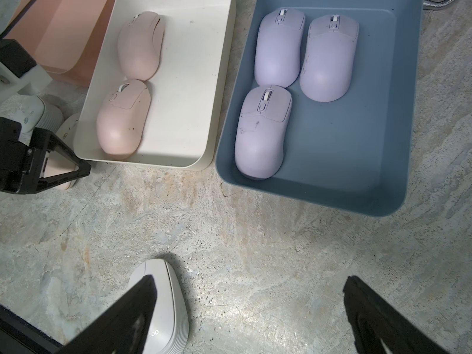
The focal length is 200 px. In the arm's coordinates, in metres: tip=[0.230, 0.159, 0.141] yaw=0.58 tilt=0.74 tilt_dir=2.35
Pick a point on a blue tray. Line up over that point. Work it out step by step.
Blue tray: at (357, 153)
Where the gripper would land: (268, 256)
Offset right in the picture ≈ 0.106 m
Offset up in the picture ≈ 0.109 m
Picture right, in the arm's axes = (cos(yaw), sin(yaw)) = (cos(0.58), sin(0.58)) = (0.836, 0.548)
Picture up, in the arm's axes = (-sin(yaw), cos(yaw)) = (-0.548, 0.836)
Move = offset right · picture right + offset up · picture up = 0.106 · (0.836, 0.548) + 0.109 · (-0.548, 0.836) = (0.029, 0.149) m
Target = tip + move = (0.230, 0.159) + (0.029, 0.149) = (0.259, 0.308) m
Distance to move = √(0.029² + 0.149²) = 0.152 m
Lined up to begin with (within 0.02 m)? 0.152 ≥ 0.02, so no
